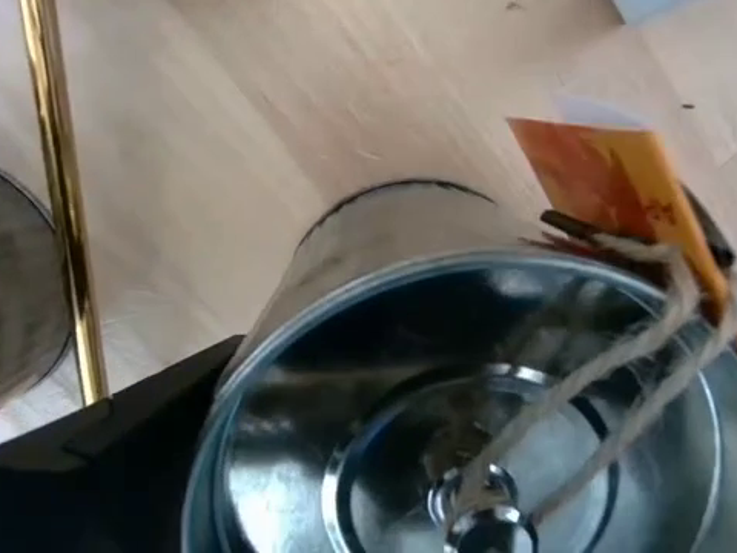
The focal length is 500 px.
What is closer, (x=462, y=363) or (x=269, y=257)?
(x=462, y=363)

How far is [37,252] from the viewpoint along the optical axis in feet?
0.445

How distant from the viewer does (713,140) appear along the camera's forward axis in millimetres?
131

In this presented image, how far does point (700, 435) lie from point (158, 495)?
0.082 meters

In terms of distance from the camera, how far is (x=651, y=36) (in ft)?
0.410

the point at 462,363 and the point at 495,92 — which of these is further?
the point at 495,92

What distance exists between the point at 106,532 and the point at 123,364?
3.68 inches

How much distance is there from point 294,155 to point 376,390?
7.9cm

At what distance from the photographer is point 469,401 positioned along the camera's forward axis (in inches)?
2.87

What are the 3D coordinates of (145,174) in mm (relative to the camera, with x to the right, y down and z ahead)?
(-59, -27, 135)

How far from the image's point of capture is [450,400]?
0.240 feet

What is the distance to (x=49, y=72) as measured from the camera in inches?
3.86

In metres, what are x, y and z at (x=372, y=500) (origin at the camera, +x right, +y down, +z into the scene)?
(0.001, 0.035, 0.078)

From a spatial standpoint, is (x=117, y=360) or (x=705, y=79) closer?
(x=705, y=79)

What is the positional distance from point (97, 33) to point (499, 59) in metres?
0.102

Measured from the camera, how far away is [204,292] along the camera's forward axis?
143 millimetres

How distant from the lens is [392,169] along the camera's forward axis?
0.134 m
